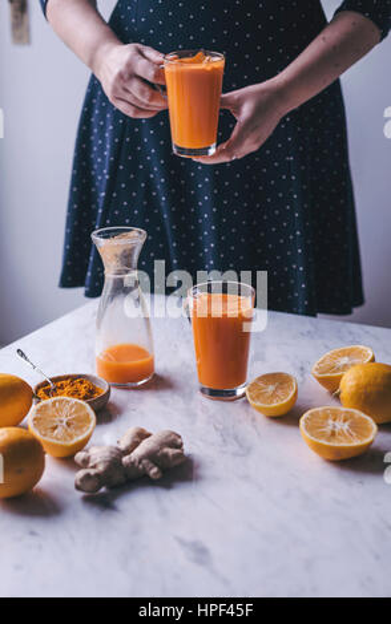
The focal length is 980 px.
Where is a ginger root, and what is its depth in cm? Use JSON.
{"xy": [128, 460], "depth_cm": 92.1}
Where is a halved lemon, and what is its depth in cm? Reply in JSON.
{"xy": [338, 432], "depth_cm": 95.3}
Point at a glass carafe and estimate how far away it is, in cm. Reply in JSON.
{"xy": [123, 311], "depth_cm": 110.2}
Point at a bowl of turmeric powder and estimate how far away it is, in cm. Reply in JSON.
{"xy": [76, 389], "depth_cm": 103.4}
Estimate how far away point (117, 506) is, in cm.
89.1
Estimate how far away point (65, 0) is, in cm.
135.0
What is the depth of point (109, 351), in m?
1.10
